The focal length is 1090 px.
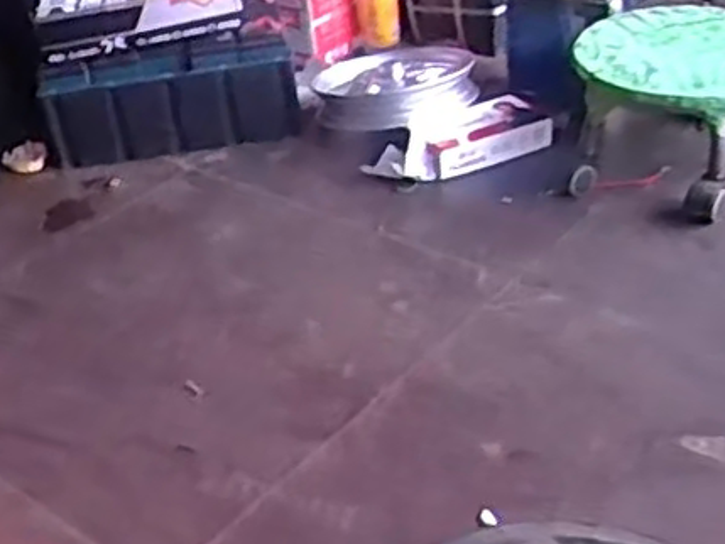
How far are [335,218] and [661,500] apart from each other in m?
0.659

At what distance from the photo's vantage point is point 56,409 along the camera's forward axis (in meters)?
1.220

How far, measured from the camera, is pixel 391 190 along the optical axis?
158.3 centimetres

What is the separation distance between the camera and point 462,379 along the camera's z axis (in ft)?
3.886

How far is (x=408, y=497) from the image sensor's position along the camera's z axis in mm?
1061

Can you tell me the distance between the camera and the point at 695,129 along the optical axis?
5.403 feet

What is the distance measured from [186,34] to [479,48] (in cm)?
56.4

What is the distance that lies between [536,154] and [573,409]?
576 mm

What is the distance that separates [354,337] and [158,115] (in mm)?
609

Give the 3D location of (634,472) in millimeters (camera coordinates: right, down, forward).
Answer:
(270, 198, 1082)

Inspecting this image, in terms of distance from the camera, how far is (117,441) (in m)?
1.159

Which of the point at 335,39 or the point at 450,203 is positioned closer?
the point at 450,203

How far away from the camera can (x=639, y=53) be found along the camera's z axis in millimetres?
1504

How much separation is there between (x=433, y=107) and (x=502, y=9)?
14.62 inches

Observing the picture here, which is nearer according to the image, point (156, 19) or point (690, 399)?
point (690, 399)

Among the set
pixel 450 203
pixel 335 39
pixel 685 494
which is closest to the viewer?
pixel 685 494

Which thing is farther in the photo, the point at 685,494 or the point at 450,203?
the point at 450,203

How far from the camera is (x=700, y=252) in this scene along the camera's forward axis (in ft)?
4.602

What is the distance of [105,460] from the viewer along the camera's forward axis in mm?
1134

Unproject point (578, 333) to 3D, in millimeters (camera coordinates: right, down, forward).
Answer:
(249, 71, 1259)

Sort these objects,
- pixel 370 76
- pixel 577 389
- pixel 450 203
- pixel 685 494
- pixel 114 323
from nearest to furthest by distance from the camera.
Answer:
1. pixel 685 494
2. pixel 577 389
3. pixel 114 323
4. pixel 450 203
5. pixel 370 76

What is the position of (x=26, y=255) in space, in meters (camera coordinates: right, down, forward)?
(-0.466, -0.022, 1.510)

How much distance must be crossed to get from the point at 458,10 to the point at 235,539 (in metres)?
1.203
